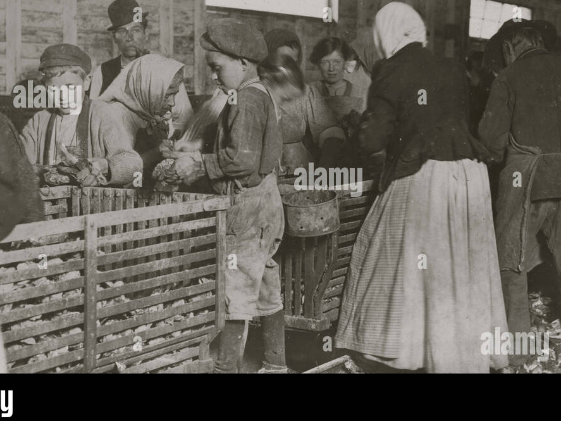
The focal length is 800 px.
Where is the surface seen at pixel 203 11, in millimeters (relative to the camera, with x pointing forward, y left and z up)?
(7109, 681, 1757)

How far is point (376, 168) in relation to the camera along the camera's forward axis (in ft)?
16.7

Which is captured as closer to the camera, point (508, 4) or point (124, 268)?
point (124, 268)

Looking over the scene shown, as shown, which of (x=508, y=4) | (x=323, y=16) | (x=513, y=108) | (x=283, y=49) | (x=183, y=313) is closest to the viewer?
(x=183, y=313)

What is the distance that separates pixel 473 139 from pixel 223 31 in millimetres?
1433

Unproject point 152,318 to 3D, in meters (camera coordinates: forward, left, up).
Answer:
(3.53, 0.56, -0.47)

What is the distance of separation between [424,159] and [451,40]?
6069 mm

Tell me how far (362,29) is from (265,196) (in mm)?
4911

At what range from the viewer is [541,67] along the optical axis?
173 inches

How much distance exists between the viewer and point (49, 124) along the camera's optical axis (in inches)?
190

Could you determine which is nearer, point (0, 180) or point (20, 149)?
point (0, 180)

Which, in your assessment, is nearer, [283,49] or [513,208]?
[513,208]

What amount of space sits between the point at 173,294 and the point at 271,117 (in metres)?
1.06

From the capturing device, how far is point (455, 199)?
13.7 ft

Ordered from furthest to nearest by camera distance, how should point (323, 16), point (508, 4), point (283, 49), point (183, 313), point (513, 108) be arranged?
point (508, 4), point (323, 16), point (283, 49), point (513, 108), point (183, 313)

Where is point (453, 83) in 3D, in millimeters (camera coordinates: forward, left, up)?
(4182, -918, 674)

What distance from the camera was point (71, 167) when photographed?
13.9 ft

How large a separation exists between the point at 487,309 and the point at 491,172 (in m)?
1.47

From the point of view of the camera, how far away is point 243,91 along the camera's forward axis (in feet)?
13.1

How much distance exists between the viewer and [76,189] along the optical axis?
425cm

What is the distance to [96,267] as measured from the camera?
3275 mm

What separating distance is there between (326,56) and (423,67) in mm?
2339

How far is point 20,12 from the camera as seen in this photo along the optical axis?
6.06 m
